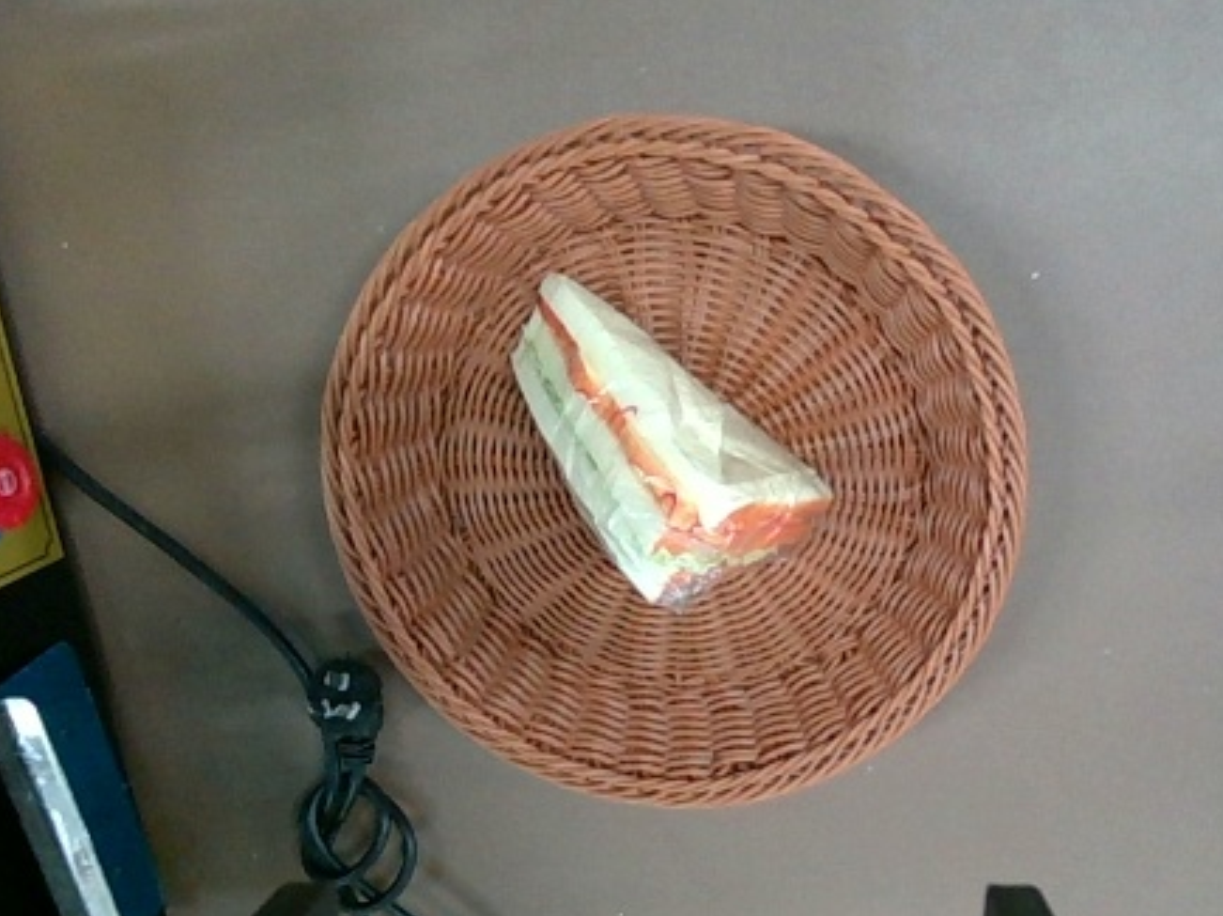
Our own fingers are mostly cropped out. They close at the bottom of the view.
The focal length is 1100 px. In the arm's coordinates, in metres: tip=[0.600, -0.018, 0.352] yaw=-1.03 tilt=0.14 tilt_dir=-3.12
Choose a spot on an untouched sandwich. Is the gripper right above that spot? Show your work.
Untouched sandwich: at (657, 443)
Where the gripper would land: (757, 513)
Offset right in the picture ~ -0.036 m
Offset up in the picture ~ 0.024 m
Picture right, in the arm's axes = (cos(yaw), sin(yaw)) = (cos(-1.03), sin(-1.03)) = (0.515, -0.857)
Picture up, in the arm's axes = (-sin(yaw), cos(yaw)) = (0.857, 0.515)
Move = offset right * picture right + offset up * picture up = -0.036 * (0.515, -0.857) + 0.024 * (0.857, 0.515) = (0.002, 0.043) m
Goal = tip + move = (0.600, -0.018) + (0.002, 0.043) = (0.602, 0.025) m
Distance to move = sqrt(0.002**2 + 0.043**2) = 0.043 m
Lined up (within 0.02 m)? 0.043 >= 0.02, so no
